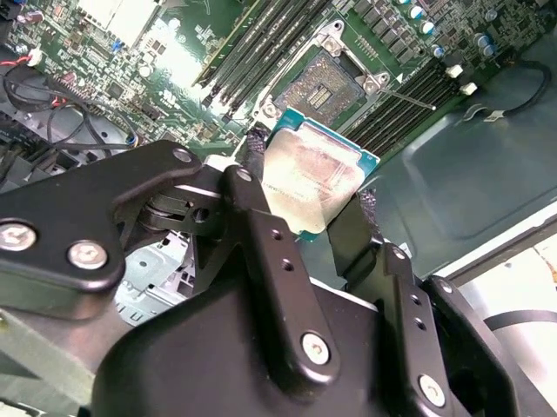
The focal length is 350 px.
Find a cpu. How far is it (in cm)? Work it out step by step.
Position in the image: (314, 179)
Edge pixels: (264, 152), (347, 202)
Size in pixels = sqrt((347 - 264)**2 + (202 - 152)**2) = 97 px
Real size ~ 4.2 cm
Distance = focal length * real size / size in pixels = 350 * 4.2 / 97 = 15.2 cm
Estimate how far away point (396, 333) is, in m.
0.080
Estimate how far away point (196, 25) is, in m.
0.262
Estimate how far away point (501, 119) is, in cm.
24.7
